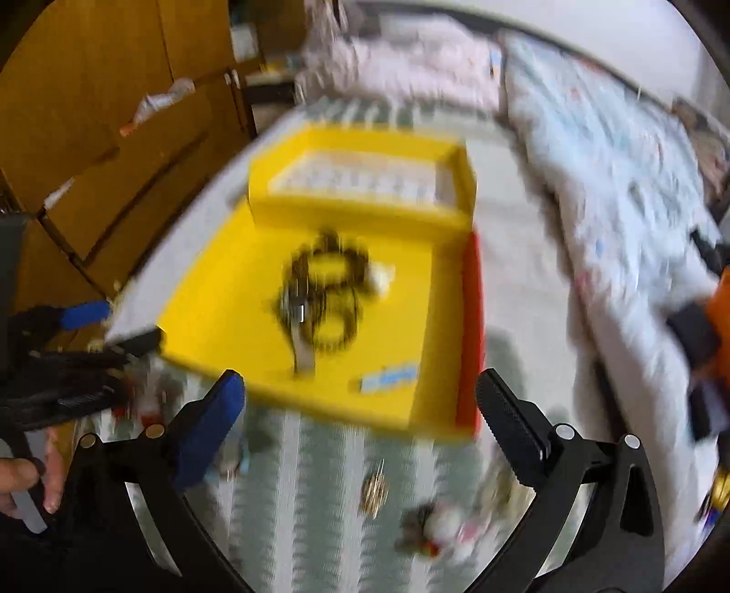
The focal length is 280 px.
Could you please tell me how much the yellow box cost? The photo can't tell that.
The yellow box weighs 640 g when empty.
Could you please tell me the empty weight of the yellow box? 640 g
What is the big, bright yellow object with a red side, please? It is an open box with a few small items inside.
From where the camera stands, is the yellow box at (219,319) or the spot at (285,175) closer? The yellow box at (219,319).
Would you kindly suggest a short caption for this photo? Gripper facing an open yellow box
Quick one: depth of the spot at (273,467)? 22.4cm.
